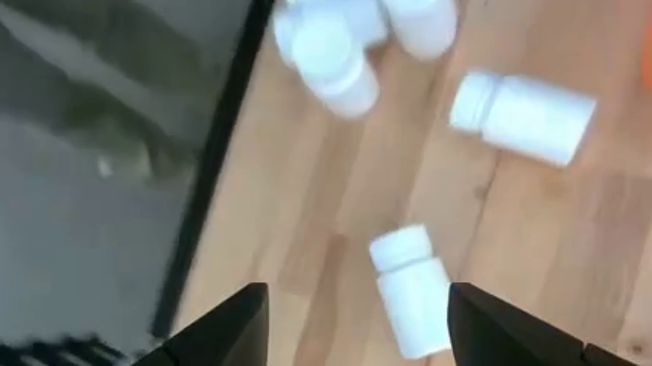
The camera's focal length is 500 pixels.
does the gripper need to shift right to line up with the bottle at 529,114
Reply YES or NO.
YES.
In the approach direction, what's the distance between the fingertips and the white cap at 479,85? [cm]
~19.5 cm.
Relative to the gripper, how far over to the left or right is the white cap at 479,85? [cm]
Right: 8.0 cm.
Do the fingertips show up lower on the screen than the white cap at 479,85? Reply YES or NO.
YES.
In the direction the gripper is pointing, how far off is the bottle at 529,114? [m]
~0.175 m.
